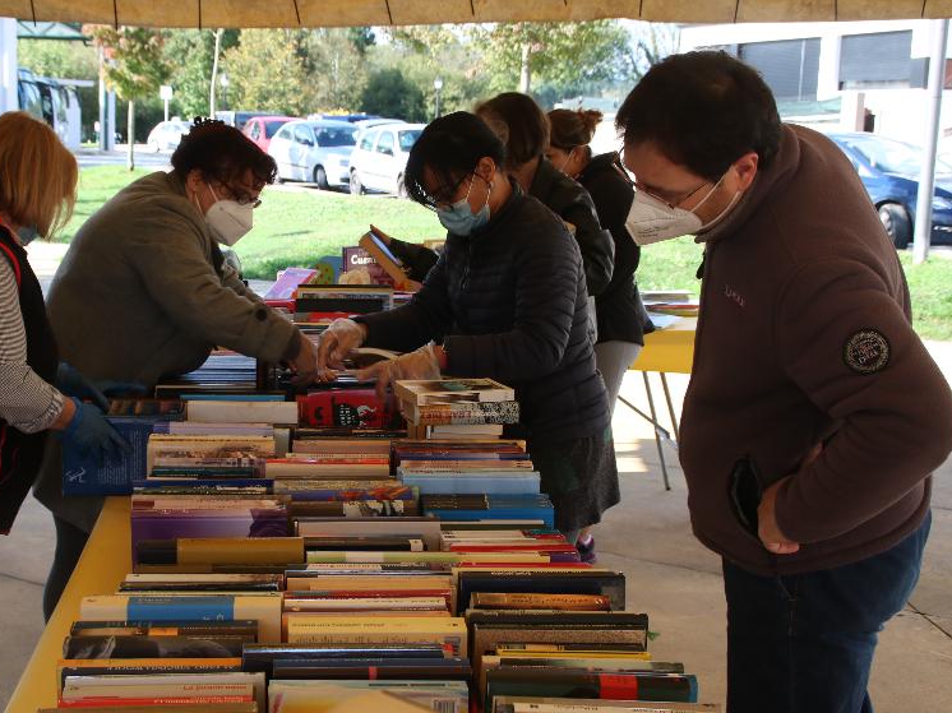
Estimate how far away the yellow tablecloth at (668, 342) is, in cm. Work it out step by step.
Opposite edges: (630, 368), (691, 368)
Actual span ~ 24.9 cm
Apparent span = 691 - 630 = 61 px
Focal length ~ 1100 px
Distance from the camera = focal length * actual span / apparent span = 1100 * 24.9 / 61 = 449.0 cm
